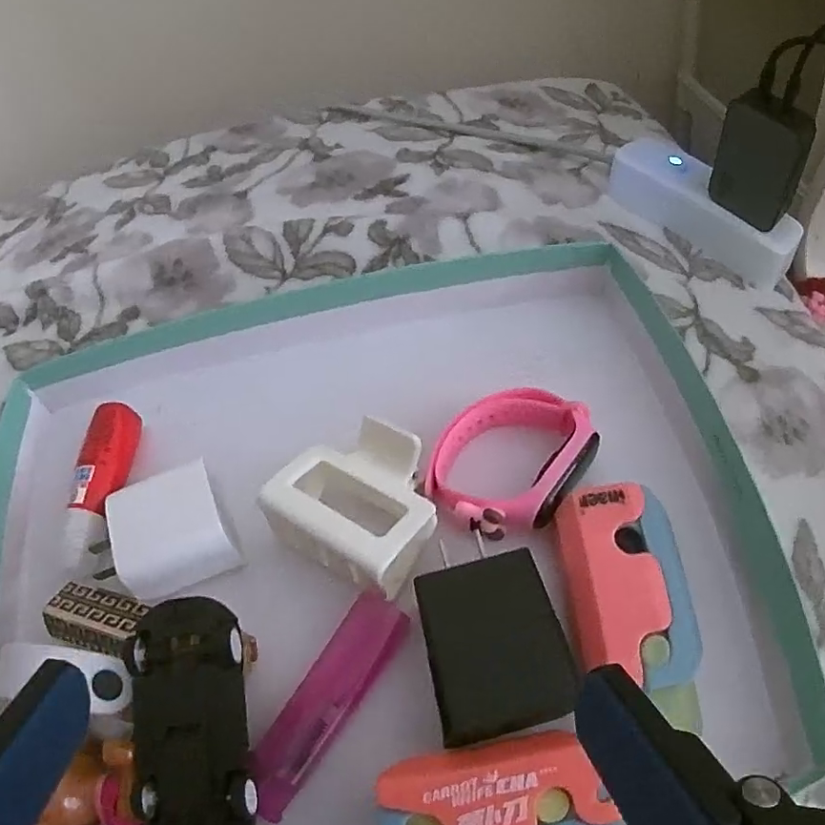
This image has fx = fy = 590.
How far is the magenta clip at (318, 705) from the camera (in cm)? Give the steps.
Physical size: about 1.9 cm
Endpoints: (296, 689), (345, 724)
Size in pixels = sqrt((345 - 296)^2 + (724 - 689)^2) = 60 px
Distance from the camera = focal length * physical size / size in pixels = 590 * 1.9 / 60 = 18.7 cm
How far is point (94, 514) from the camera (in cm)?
22.0
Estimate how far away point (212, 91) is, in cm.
40.3
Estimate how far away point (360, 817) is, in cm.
16.4
